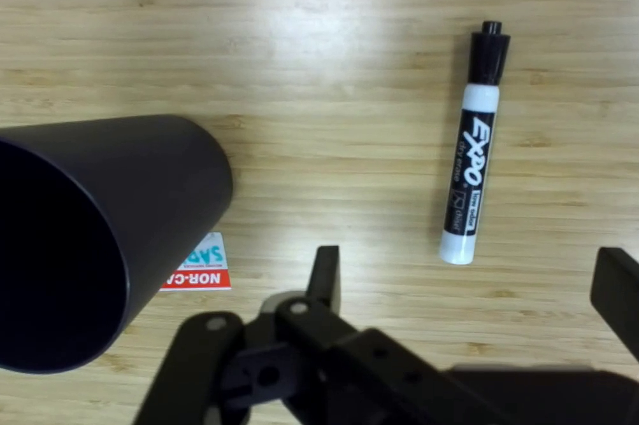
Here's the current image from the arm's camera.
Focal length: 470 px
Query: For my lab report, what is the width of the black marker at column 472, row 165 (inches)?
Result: 0.7 inches.
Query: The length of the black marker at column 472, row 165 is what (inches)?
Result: 4.9 inches.
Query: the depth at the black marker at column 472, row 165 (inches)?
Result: 9.2 inches.
